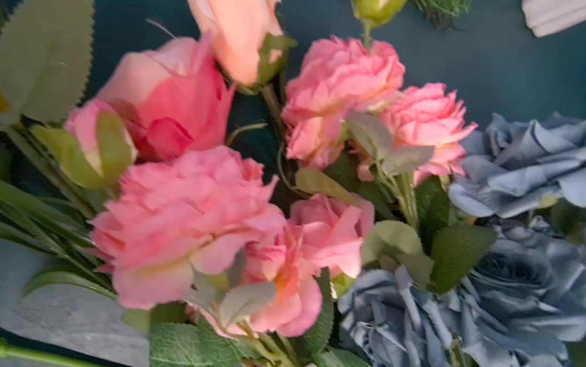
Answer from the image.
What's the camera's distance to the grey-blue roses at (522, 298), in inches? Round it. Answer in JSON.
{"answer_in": 7}
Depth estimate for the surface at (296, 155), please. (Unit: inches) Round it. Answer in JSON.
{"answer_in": 7}
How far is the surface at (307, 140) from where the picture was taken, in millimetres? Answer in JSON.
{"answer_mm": 161}
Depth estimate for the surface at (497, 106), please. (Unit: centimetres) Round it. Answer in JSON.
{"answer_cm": 31}
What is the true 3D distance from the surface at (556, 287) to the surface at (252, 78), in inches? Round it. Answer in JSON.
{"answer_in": 7}
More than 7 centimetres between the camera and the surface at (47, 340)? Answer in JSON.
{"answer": true}
